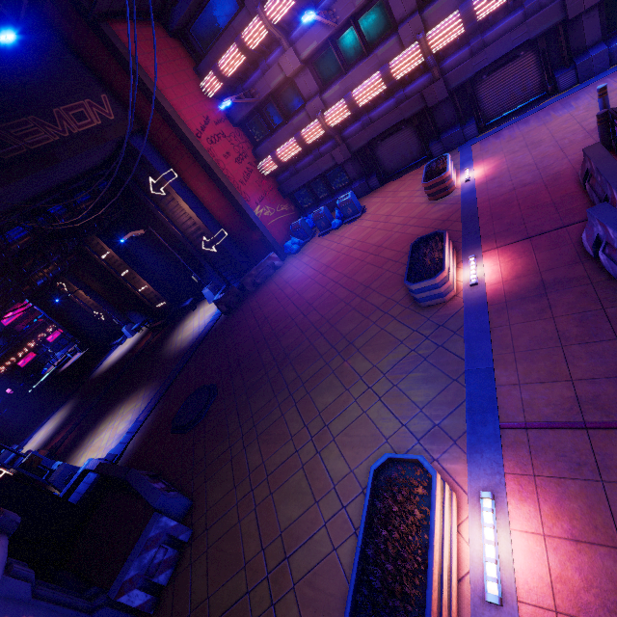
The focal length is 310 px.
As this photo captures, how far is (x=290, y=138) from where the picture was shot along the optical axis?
17.0 meters

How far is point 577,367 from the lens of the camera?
4.90 meters

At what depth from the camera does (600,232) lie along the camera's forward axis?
18.9ft

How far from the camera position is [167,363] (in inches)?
663

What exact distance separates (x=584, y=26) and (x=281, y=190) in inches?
573

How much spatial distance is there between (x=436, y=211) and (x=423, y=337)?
625 cm

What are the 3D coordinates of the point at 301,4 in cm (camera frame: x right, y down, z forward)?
(-30, -1282, 1301)

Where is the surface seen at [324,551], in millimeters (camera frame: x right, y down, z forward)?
(265, 4053, 5137)

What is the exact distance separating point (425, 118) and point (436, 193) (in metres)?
5.71

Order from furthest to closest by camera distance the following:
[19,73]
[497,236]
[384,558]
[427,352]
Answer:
[19,73]
[497,236]
[427,352]
[384,558]

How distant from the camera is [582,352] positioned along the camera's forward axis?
5.02 metres

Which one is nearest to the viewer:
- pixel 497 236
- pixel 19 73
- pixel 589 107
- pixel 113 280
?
pixel 497 236

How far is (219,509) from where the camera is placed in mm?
7148

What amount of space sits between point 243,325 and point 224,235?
6.30 meters

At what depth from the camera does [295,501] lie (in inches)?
241

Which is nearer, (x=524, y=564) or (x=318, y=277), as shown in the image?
(x=524, y=564)

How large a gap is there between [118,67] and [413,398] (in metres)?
17.7

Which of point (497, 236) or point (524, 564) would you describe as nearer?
point (524, 564)

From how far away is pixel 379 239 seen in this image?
492 inches

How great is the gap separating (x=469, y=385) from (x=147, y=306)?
87.6ft

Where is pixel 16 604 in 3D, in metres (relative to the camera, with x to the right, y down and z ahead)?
(-4.88, 4.96, 5.16)

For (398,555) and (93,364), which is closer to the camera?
(398,555)

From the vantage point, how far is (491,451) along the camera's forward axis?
4750 millimetres
